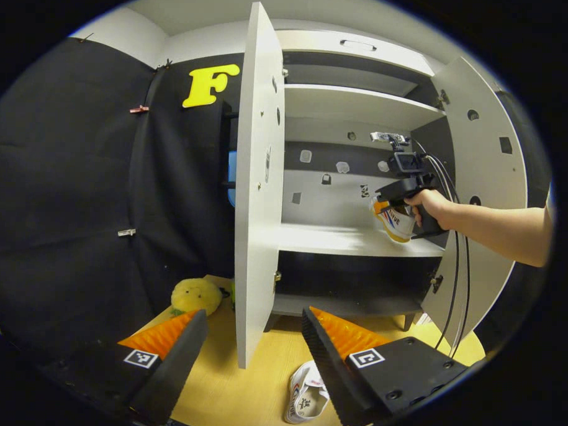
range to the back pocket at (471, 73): not visible
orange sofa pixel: not found
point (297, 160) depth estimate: 67.7 cm
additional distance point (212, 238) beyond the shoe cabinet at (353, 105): 31.7 cm
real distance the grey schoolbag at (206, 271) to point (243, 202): not visible
